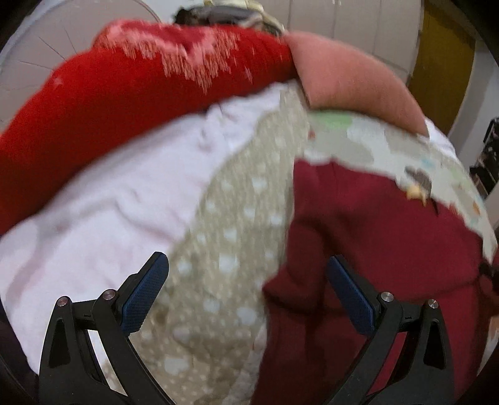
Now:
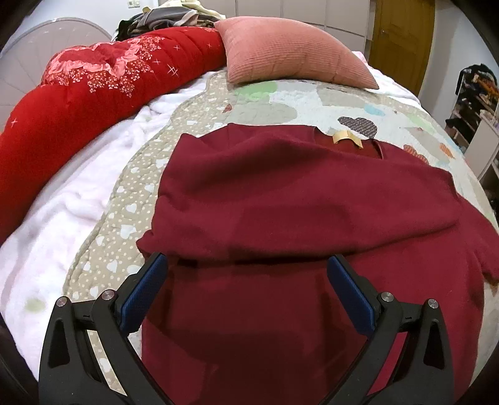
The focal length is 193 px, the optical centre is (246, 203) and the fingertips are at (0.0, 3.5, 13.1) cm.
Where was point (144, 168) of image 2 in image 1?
[238, 184]
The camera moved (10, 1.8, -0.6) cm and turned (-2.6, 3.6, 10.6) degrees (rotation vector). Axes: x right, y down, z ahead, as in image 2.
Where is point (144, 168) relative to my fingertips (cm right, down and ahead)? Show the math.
Same point in image 1: (238, 184)
Lens distortion: too large to triangulate
Depth: about 21.1 cm
Right of the camera: about -12.7 cm
Down from the camera: about -4.4 cm
Offset = (right, down, depth) - fingertips = (-12.7, -4.4, 21.1) - (0.0, 3.5, 13.1) = (-12.7, -7.9, 8.0) cm
Between the fingers? no
